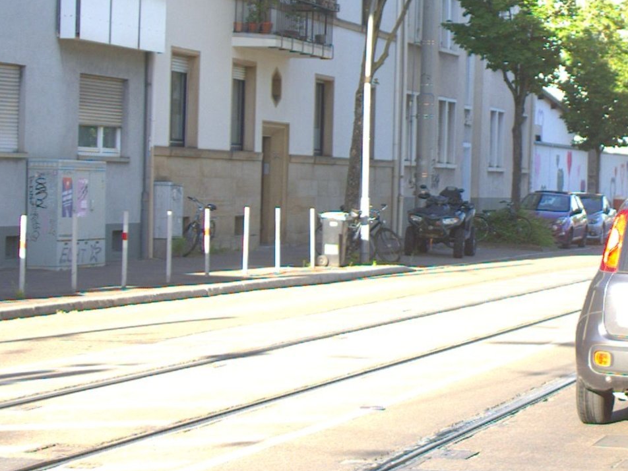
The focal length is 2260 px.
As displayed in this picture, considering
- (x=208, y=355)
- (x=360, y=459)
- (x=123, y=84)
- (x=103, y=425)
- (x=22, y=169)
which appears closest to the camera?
(x=360, y=459)

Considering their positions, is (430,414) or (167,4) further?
(167,4)

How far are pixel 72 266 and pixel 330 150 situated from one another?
15494 mm

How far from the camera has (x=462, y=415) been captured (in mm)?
15207

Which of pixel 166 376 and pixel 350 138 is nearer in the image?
pixel 166 376

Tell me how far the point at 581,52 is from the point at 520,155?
12.4 metres

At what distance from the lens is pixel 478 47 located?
62.2m

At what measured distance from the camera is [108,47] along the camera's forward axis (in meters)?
36.1

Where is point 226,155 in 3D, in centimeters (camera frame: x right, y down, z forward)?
(-163, -148, 4194)

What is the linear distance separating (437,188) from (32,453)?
38.8 metres

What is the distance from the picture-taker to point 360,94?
50.7 m

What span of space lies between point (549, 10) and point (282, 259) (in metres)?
20.4

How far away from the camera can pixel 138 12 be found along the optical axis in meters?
36.2

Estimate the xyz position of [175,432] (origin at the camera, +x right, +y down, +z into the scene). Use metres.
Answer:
(-0.82, 1.16, 13.43)

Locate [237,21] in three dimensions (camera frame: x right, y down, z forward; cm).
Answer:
(-142, -398, 4221)

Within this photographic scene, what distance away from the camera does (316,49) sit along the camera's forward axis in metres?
44.4

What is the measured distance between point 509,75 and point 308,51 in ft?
68.8

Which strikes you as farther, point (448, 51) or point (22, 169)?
point (448, 51)

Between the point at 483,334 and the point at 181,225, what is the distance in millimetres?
16671

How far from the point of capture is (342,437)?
13519 mm

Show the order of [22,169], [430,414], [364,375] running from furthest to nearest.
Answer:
1. [22,169]
2. [364,375]
3. [430,414]

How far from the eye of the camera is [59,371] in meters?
17.6

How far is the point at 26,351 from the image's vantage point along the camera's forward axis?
20019 mm
